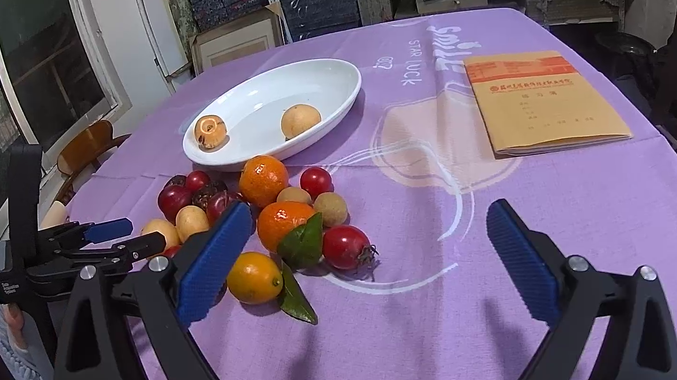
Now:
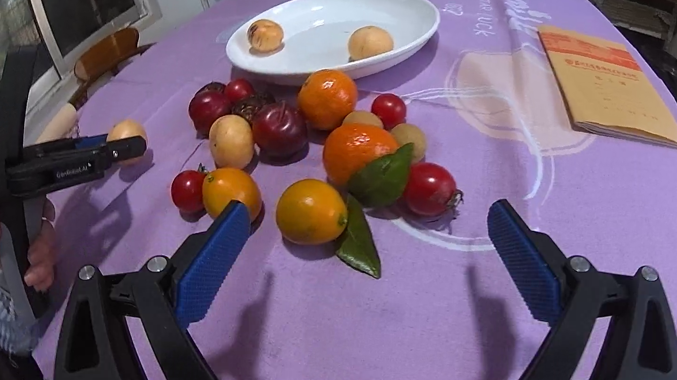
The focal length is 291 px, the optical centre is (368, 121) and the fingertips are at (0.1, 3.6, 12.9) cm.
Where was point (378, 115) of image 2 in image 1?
[305, 189]
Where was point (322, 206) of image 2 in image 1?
[258, 272]
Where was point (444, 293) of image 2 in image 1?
[370, 332]
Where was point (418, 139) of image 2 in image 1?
[337, 205]
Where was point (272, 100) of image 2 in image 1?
[223, 187]
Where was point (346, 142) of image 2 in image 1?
[269, 219]
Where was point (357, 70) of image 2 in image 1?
[289, 149]
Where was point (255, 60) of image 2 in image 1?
[205, 154]
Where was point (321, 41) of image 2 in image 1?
[263, 123]
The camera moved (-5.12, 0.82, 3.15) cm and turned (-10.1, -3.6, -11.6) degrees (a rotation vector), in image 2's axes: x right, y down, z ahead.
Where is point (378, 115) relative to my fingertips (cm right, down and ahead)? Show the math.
Match in image 1: (305, 189)
Lens distortion: small
With the camera's turn undone = (305, 189) rotated by (10.1, 3.6, 11.6) degrees = (318, 125)
Disparity in x = 318 - 378 = -60 px
Pixels from centre = 318 - 368 = -50 px
Depth = (focal length * move right - pixels from centre * move ahead) / disparity = (291 * (-5.12) - (-50) * 3.15) / (-60) = (-1489.92 - (-157.5)) / (-60) = -1332.42 / (-60) = 22.2 cm
Right of the camera = (x - centre x) * depth / focal length = (378 - 368) * 22.2 / 291 = 0.8 cm
Down from the camera = (y - centre y) * depth / focal length = (115 - 121) * 22.2 / 291 = -0.5 cm
From the fingertips = (right, down, depth) - fingertips = (0.8, -0.5, 22.2) - (0.1, 3.6, 12.9) = (0.7, -4.1, 9.3) cm
Between the fingers? no
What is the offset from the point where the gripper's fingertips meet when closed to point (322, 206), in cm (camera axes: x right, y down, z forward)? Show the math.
Match in image 1: (258, 272)
Lens distortion: too large to triangulate
Estimated depth ~ 14.2 cm
Right of the camera ~ -2.3 cm
Down from the camera ~ 4.3 cm
From the fingertips = (right, down, depth) - fingertips = (-2.3, 4.3, 14.2) - (0.1, 3.6, 12.9) = (-2.4, 0.7, 1.3) cm
Between the fingers? maybe
